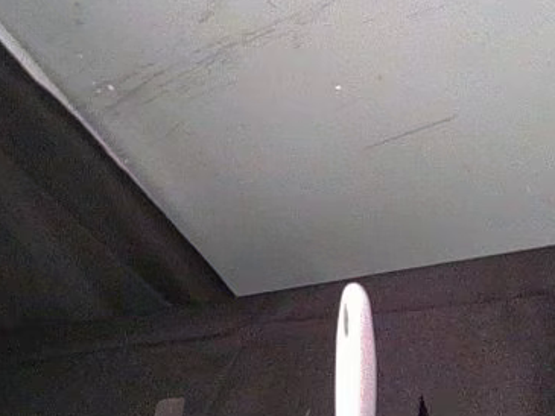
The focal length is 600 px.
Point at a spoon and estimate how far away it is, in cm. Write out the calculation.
Position in the image: (353, 400)
Endpoints: (335, 410), (376, 410)
Size in the image = 376 − 335 = 41 px
Actual size ≈ 1.2 cm
Distance from the camera = focal length × actual size / size in the image = 600 × 1.2 / 41 = 17.6 cm
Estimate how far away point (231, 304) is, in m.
0.557
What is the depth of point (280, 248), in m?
0.984
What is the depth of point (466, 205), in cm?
78.5
